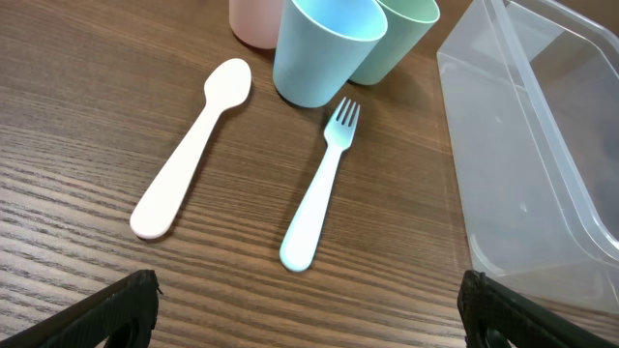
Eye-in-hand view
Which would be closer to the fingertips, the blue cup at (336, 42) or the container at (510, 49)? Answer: blue cup
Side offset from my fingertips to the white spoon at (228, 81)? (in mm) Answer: left 65
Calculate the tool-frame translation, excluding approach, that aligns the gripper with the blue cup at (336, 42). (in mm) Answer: right 17 / up 60
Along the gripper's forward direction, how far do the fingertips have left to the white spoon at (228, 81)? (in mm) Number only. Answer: 188
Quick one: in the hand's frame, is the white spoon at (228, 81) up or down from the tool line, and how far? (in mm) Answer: up 29
